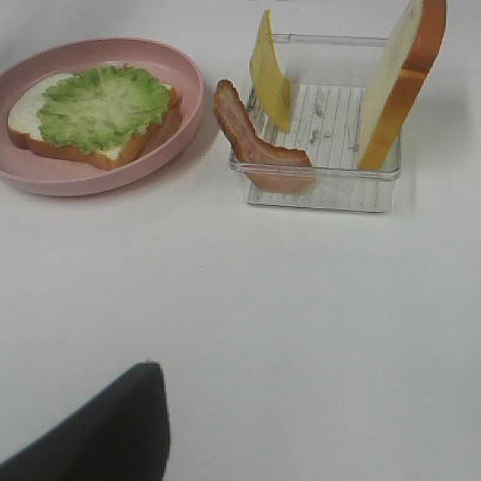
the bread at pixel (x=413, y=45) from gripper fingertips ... 13.7 in
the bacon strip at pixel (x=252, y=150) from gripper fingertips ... 14.1 in
